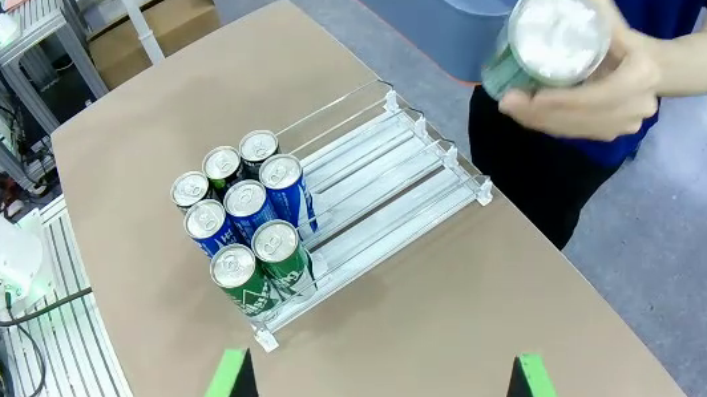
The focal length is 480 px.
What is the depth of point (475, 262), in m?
0.632
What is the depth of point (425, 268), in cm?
63.3
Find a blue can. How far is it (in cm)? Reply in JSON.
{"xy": [207, 225], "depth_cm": 52.3}
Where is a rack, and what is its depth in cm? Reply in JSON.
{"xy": [384, 179], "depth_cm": 70.1}
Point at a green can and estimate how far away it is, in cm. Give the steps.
Pixel: (278, 248)
Endpoints: (266, 271), (305, 251)
Span in the image = sqrt((305 - 266)**2 + (271 - 251)**2) = 44 px
Actual span ~ 4.8 cm
Depth = focal length * actual span / span in the image = 480 * 4.8 / 44 = 52.4 cm
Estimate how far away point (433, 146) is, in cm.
71.9
